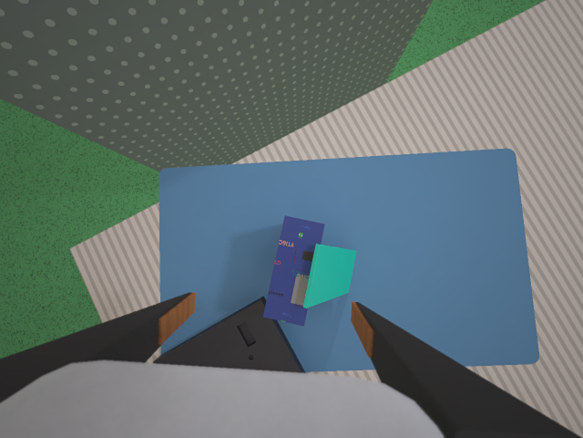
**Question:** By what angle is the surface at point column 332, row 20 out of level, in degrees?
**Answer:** Around 90°.

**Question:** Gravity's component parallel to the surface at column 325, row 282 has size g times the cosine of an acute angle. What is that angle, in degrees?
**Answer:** Around 27°.

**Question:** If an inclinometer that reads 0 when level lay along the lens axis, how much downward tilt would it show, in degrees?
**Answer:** Around 86°.

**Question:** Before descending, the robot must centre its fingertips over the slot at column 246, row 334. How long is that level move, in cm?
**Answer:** Around 11.9 centimeters.

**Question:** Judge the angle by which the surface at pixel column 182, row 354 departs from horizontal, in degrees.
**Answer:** Around 0°.

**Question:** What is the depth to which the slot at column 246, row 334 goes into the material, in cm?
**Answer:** Around 0.8 centimeters.

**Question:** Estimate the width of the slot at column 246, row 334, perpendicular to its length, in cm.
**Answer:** Around 1.5 centimeters.

